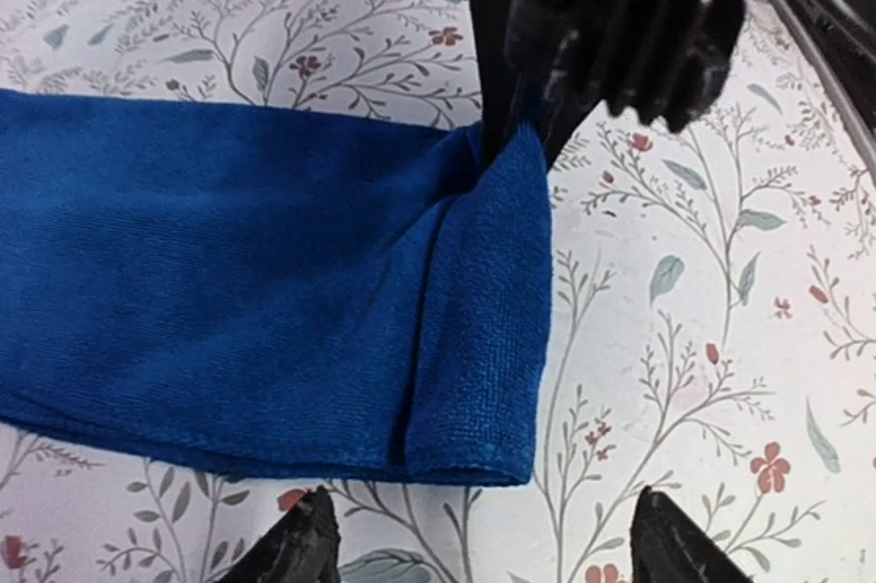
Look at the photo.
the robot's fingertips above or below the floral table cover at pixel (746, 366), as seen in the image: below
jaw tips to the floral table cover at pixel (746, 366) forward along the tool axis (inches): 3
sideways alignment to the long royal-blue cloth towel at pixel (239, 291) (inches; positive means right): -3
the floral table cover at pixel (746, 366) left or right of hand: right
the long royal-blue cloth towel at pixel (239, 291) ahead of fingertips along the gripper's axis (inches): 3
